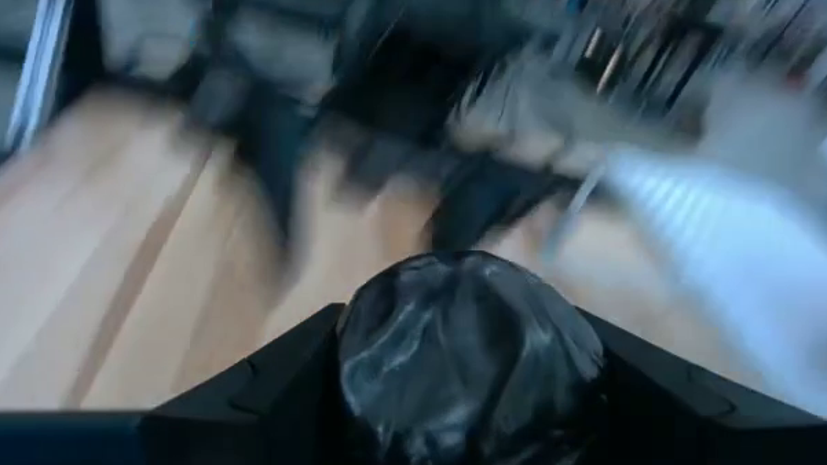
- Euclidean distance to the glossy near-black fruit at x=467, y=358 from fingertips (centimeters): 3.3
